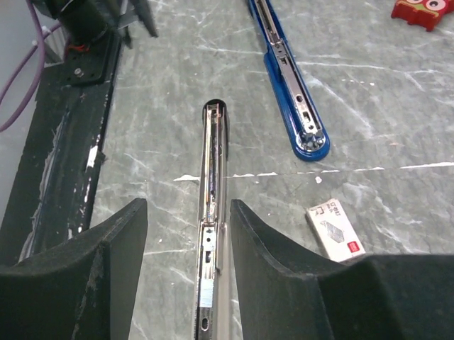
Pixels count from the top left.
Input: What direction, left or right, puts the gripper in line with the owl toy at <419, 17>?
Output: right
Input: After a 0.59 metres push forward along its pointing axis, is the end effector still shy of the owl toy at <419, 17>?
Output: no
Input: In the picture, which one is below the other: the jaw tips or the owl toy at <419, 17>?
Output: the jaw tips
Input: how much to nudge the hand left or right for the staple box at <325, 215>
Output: right 4.7 inches
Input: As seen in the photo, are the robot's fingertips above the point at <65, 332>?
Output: yes
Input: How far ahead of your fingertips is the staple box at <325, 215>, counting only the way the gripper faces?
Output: approx. 2.6 inches
